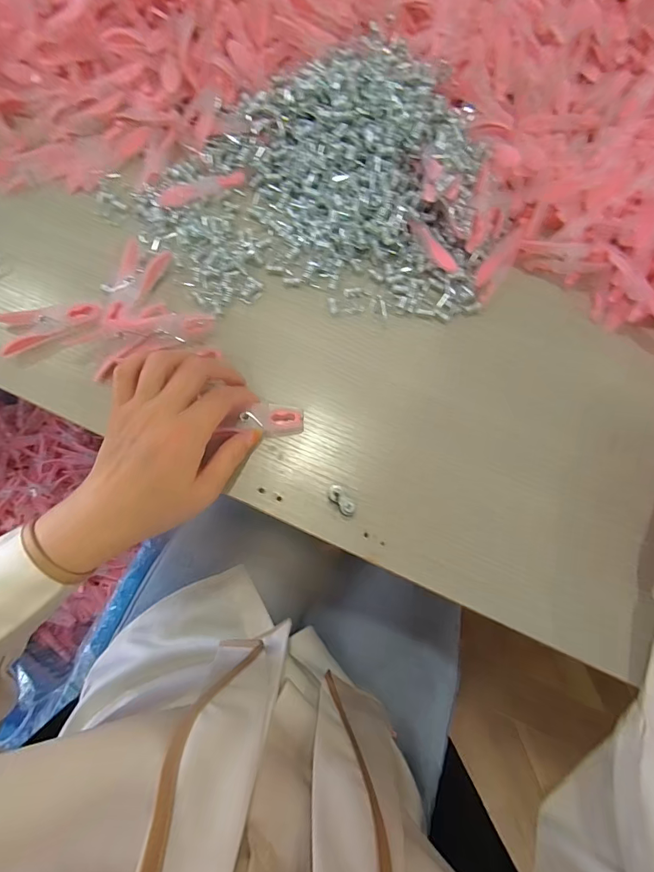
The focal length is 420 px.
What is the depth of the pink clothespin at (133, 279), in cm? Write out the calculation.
Opposite edges: (135, 240), (135, 317)
Actual size ≈ 6.2 cm
Size in pixels = 317 - 240 = 77 px
Distance from the camera = focal length * actual size / size in pixels = 420 * 6.2 / 77 = 33.8 cm
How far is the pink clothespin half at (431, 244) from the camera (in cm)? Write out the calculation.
Opposite edges: (411, 222), (454, 274)
Actual size ≈ 5.7 cm
Size in pixels = sqrt((454 - 411)^2 + (274 - 222)^2) = 67 px
Distance from the camera = focal length * actual size / size in pixels = 420 * 5.7 / 67 = 35.7 cm
